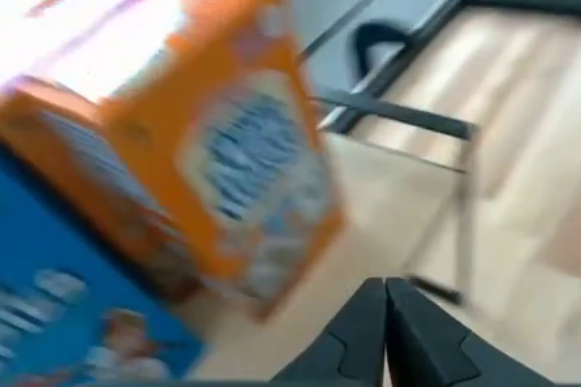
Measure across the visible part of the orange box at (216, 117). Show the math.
True size ≈ 12.0 cm
Edges: (98, 30), (342, 211)
Apparent size = √((342 − 98)² + (211 − 30)²) = 304 px
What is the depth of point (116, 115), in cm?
10.7
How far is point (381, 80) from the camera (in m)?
0.541
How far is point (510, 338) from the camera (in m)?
0.317
